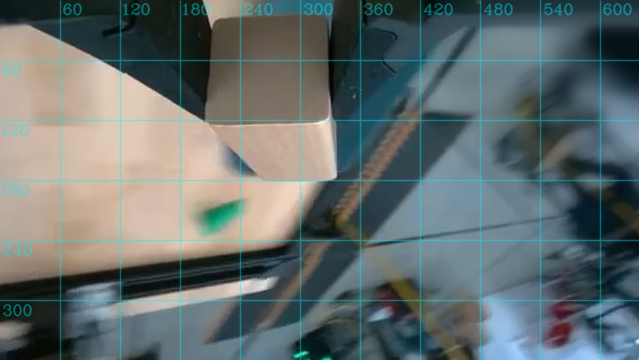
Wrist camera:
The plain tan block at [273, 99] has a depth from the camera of 0.3 ft.
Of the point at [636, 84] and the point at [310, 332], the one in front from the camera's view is the point at [636, 84].
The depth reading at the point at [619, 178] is 8.1 ft.
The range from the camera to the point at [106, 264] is 1.7 ft.
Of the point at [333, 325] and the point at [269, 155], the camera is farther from the point at [333, 325].
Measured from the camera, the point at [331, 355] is 14.6 ft away.
